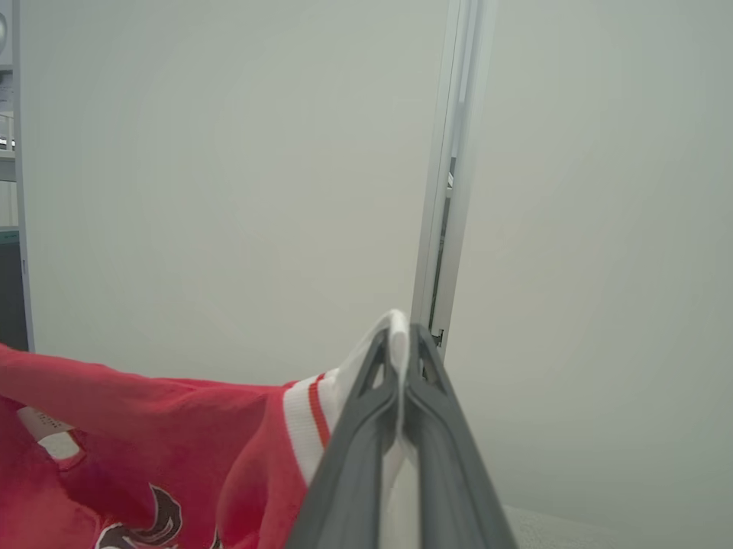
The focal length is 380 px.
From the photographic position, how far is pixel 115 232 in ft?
2.921

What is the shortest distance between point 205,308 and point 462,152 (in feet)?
2.016

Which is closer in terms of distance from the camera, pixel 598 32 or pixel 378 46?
pixel 598 32

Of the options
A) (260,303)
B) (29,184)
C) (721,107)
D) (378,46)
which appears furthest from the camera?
(29,184)

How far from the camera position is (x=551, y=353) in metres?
0.628

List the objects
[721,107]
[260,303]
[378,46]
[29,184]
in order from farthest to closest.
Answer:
[29,184]
[260,303]
[378,46]
[721,107]

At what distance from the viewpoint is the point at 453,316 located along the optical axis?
0.682 metres

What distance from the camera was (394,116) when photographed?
69.1 centimetres

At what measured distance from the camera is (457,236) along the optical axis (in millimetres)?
673

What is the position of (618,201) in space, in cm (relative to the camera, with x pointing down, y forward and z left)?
(-11.9, 58.2, -40.6)

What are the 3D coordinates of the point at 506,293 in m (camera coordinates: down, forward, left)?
(0.033, 0.648, -0.248)

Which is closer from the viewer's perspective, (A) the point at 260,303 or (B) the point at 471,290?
(B) the point at 471,290

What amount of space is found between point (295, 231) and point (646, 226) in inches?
24.32

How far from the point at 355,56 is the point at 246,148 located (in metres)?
0.270

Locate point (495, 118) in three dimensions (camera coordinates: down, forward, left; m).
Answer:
(-0.263, 0.638, -0.217)

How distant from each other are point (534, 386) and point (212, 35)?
909mm

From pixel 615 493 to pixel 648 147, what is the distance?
0.595 meters

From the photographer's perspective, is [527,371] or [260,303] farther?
[260,303]

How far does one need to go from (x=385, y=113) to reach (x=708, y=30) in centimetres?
51.1

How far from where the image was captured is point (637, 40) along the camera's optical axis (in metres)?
0.562

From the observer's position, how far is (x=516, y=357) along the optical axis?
648 millimetres

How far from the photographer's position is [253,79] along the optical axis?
2.515 ft

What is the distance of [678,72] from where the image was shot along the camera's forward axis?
1.790 ft
